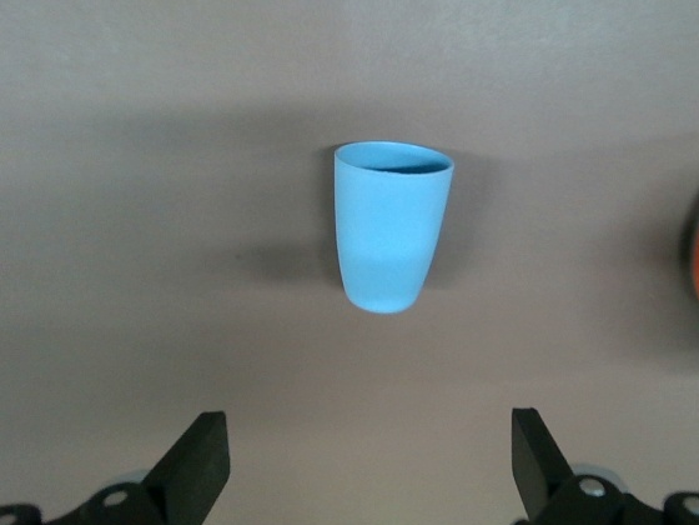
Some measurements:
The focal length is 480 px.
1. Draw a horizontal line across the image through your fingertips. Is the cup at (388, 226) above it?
Yes.
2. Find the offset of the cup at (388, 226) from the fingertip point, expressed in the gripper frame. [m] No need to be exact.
It needs 0.00 m to the right, 0.05 m up and 0.14 m forward.
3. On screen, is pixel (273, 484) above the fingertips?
No.
